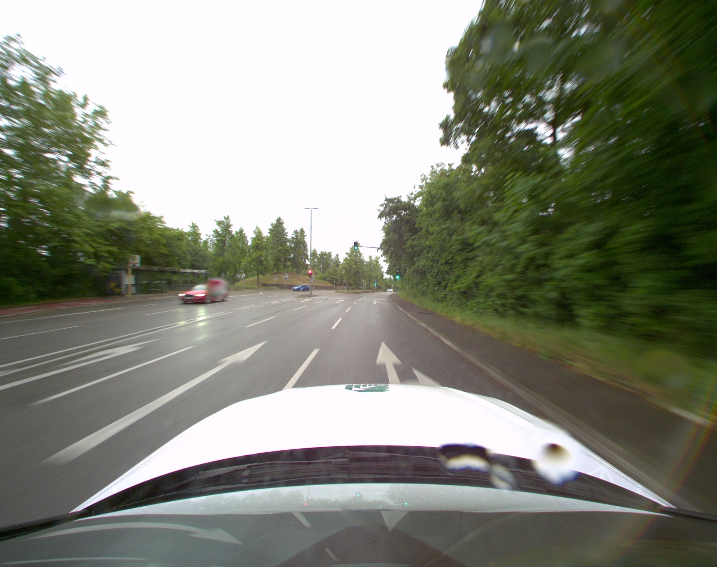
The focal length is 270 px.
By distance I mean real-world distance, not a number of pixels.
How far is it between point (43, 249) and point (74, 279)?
3.51 m

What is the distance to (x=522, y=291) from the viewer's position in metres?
7.15

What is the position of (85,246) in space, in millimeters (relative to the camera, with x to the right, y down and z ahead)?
(-19000, -2389, 18329)

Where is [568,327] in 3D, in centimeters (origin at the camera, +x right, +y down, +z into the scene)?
(420, 92, 550)

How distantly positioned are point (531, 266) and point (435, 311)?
7.11 meters

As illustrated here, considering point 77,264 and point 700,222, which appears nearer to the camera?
point 700,222

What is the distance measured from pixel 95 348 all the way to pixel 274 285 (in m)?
60.6

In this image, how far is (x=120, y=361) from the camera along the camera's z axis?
5.28 m

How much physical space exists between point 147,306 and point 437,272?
18.5 metres

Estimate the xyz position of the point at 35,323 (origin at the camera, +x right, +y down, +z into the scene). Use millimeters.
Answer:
(-12274, 1548, 10041)

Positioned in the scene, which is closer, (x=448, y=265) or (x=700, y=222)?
(x=700, y=222)

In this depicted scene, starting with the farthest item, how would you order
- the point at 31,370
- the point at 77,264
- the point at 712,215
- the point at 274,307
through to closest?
the point at 77,264
the point at 274,307
the point at 31,370
the point at 712,215

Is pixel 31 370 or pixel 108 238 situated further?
pixel 108 238

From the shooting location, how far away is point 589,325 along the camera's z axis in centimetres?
512

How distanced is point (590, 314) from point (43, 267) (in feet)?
89.2

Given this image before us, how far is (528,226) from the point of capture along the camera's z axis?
6.77m

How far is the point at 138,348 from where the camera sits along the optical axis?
638 cm

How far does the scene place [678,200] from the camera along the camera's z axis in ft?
14.2

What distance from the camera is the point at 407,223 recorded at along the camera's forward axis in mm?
21442

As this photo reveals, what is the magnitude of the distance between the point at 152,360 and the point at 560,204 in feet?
32.4

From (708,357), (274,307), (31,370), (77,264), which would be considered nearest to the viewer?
(708,357)

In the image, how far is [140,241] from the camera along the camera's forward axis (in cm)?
2722

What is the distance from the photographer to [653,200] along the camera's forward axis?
422cm
